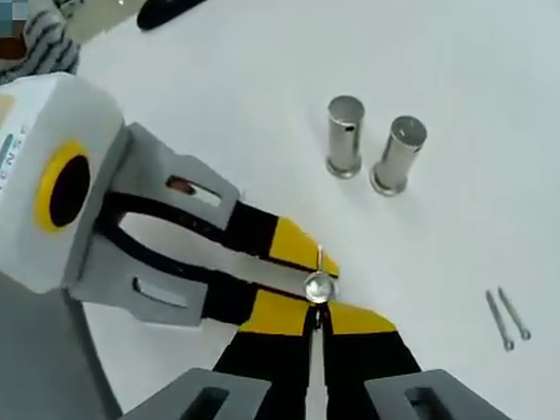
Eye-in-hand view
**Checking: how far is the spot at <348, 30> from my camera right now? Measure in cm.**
23.4 cm

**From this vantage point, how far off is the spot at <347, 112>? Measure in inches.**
5.3 in

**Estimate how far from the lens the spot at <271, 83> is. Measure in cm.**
22.8 cm

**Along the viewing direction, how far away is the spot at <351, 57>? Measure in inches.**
8.8 in

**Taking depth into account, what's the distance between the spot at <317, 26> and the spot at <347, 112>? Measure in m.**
0.172 m

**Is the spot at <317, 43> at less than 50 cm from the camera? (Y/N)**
Y

